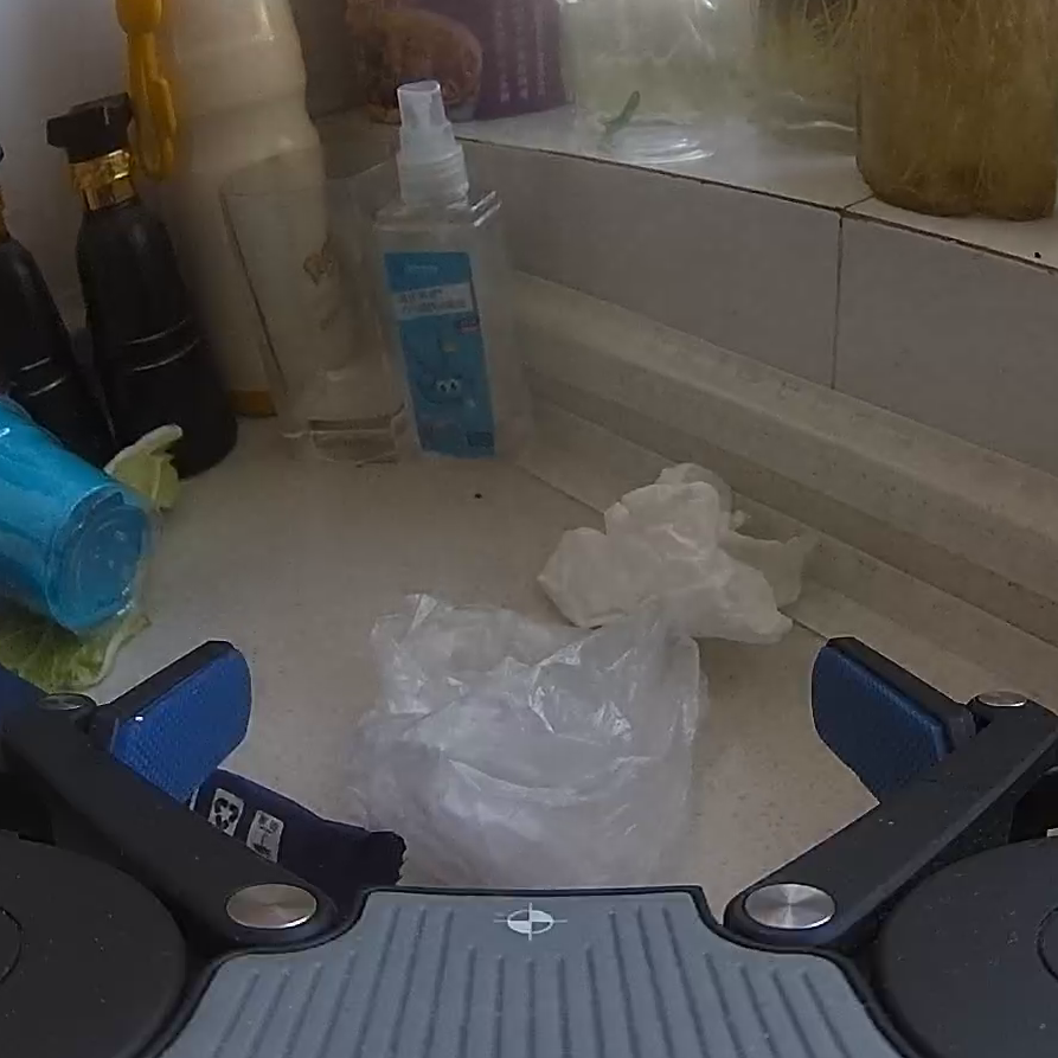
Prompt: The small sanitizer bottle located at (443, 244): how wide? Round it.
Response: 4 cm

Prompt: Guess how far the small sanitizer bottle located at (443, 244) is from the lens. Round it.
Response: 27 cm

